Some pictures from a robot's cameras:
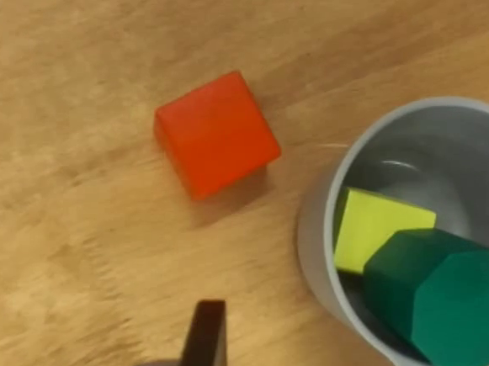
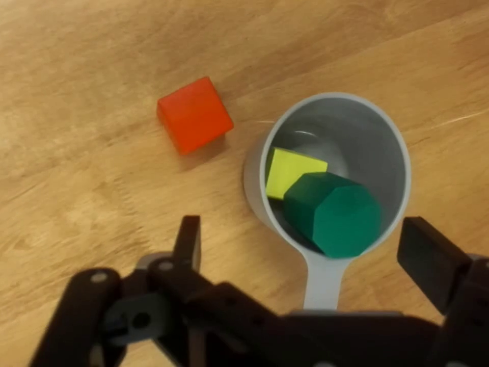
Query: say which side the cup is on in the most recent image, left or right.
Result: right
